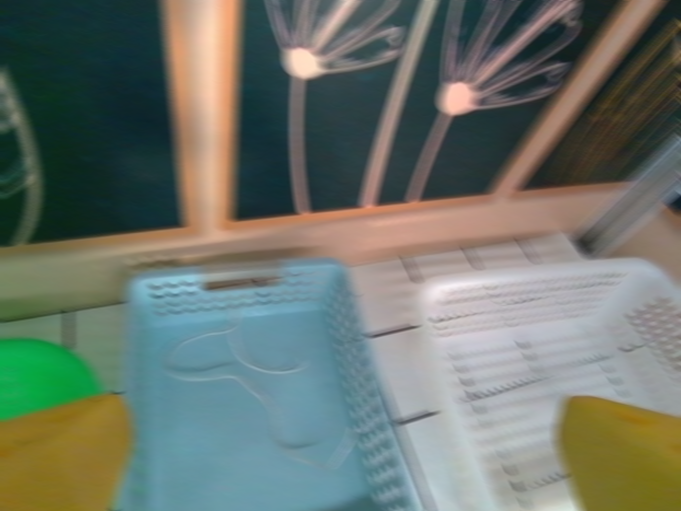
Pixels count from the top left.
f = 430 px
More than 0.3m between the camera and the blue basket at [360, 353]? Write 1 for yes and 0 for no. 1
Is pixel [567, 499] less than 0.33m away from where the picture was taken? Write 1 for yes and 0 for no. 0
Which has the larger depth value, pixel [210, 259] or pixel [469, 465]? Pixel [210, 259]
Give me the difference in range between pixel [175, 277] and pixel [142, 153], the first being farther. 0.080m
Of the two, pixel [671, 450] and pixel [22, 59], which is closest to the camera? Pixel [671, 450]
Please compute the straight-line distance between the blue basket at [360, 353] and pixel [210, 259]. 0.182m
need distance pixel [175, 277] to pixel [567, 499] 0.446m
